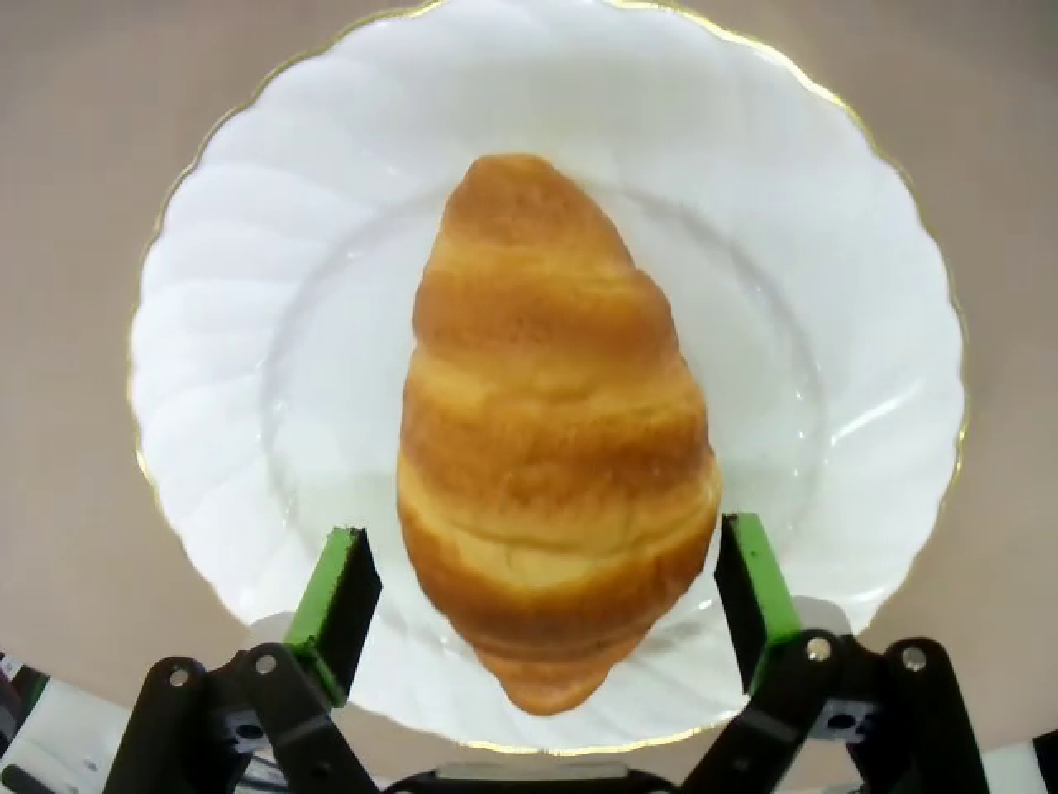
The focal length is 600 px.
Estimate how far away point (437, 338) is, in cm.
10.6
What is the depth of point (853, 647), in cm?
9.3
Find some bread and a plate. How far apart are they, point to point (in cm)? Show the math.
Bread: at (559, 475), depth ≈ 10.3 cm
Plate: at (748, 191), depth ≈ 10.7 cm
Difference in the image plane ≈ 6.6 cm
Depth difference = 10.7 − 10.3 = 0.4 cm
Distance = √(difference in the image plane² + depth difference²) = √(6.6² + 0.4²) = 6.6 cm
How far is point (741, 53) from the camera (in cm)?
9.4
